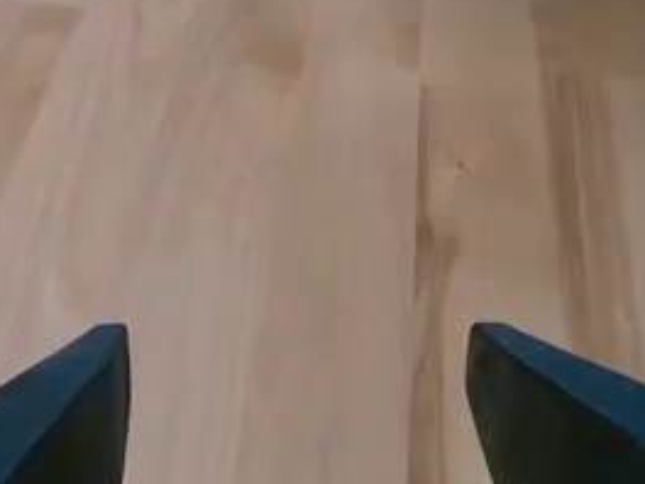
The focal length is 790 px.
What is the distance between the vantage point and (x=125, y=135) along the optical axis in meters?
0.280

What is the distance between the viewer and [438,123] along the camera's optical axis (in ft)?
0.993

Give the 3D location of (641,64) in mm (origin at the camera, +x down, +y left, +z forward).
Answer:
(-72, -128, 338)

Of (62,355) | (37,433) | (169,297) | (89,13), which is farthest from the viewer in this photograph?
(89,13)

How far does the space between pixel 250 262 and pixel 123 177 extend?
5.6 centimetres

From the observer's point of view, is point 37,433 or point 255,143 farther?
point 255,143

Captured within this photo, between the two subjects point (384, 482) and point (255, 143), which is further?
point (255, 143)

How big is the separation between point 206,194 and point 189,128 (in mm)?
32

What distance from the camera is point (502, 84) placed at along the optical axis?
1.052ft

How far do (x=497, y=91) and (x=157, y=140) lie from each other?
0.133m

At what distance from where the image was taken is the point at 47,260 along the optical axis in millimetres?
244

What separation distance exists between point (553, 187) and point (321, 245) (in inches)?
3.49

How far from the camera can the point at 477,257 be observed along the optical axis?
26.6cm

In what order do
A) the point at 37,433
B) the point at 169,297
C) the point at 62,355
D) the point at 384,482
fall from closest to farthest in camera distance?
the point at 37,433, the point at 62,355, the point at 384,482, the point at 169,297

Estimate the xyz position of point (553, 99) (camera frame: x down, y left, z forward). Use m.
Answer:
(-0.055, -0.088, 0.319)

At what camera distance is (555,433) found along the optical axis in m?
0.085

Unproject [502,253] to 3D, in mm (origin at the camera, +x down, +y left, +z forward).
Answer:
(4, -58, 268)

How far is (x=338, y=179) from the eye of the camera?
0.279 metres

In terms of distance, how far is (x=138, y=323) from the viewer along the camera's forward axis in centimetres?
23.4

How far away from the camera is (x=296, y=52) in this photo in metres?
0.319

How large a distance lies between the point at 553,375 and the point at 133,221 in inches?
7.48

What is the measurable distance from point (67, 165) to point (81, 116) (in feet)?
0.080

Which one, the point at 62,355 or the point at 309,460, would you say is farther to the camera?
the point at 309,460
